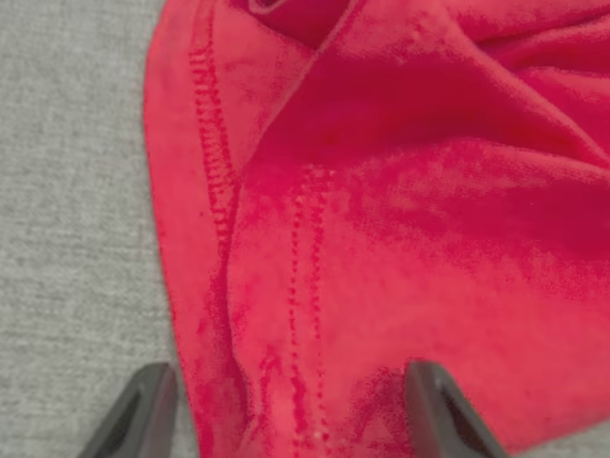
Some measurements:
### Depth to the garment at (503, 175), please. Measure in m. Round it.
0.13

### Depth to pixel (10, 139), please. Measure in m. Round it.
0.13

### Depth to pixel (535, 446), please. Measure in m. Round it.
0.11

